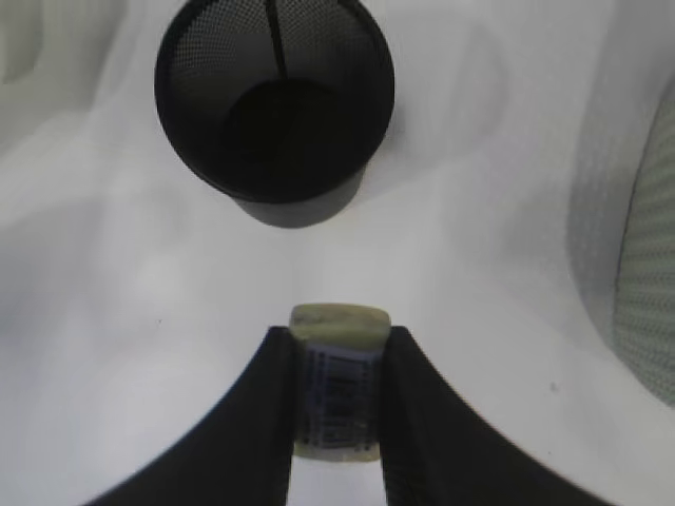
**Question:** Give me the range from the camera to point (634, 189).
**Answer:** 10.7 inches

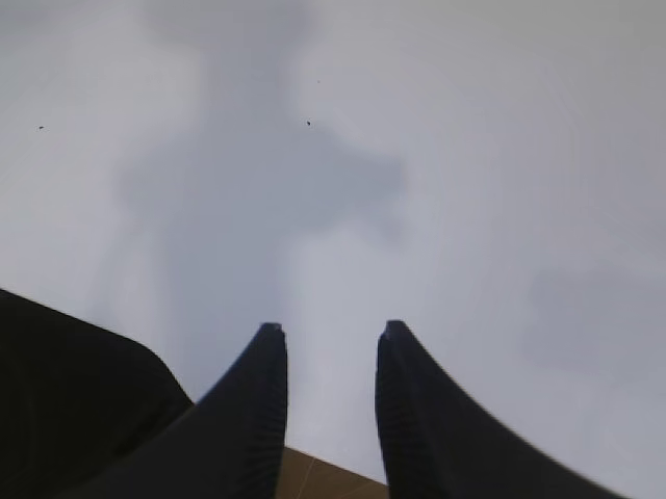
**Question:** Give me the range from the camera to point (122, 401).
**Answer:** 11.4 inches

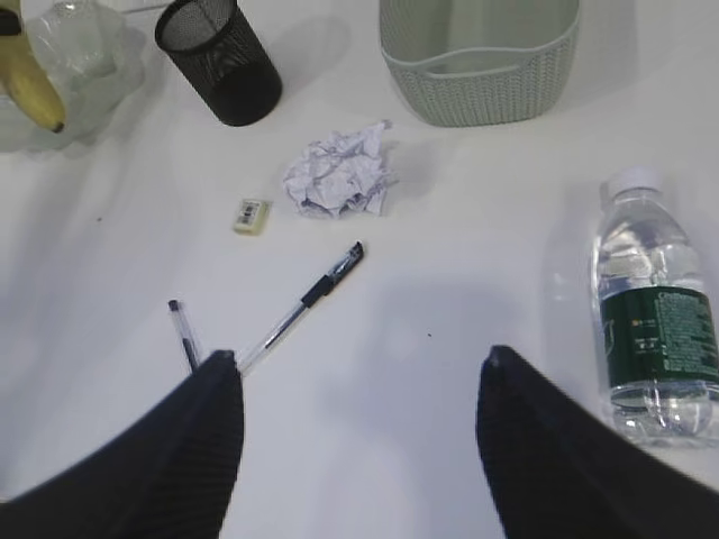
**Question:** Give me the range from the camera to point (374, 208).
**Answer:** 18.4 inches

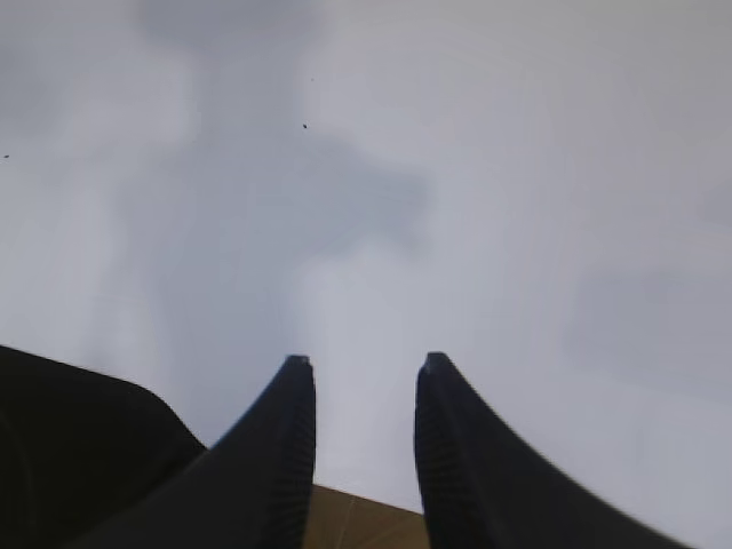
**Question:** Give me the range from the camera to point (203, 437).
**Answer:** 11.7 inches

